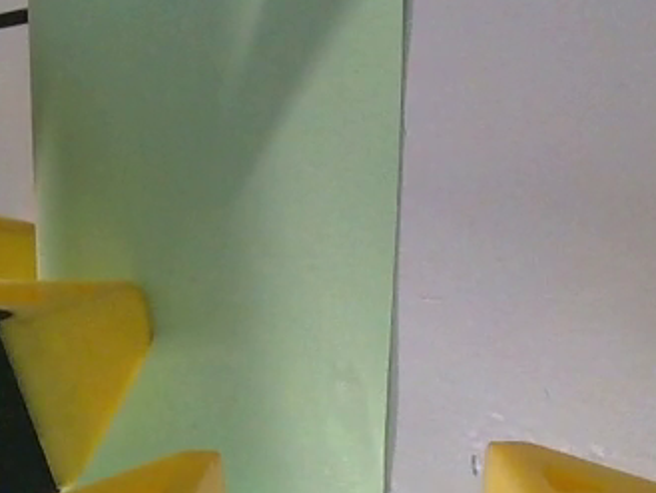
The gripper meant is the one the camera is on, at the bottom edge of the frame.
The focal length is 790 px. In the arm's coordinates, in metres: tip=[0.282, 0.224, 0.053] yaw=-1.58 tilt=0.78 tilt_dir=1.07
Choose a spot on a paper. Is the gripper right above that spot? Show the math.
Paper: pixel (236, 170)
Where the gripper would land: (523, 386)
Gap right in the image ~ -0.063 m
Gap up in the image ~ 0.031 m
Image right, in the arm's axes = (cos(yaw), sin(yaw)) = (cos(-1.58), sin(-1.58)) = (-0.009, -1.000)
Image up, in the arm's axes = (-sin(yaw), cos(yaw)) = (1.000, -0.009)
Move = gap right * image right + gap up * image up = -0.063 * (-0.009, -1.000) + 0.031 * (1.000, -0.009) = (0.032, 0.063) m
New position = tip + move = (0.282, 0.224) + (0.032, 0.063) = (0.314, 0.287) m
Length of the move = sqrt(0.032**2 + 0.063**2) = 0.071 m
Lined up (within 0.02 m)? 0.071 >= 0.02, so no
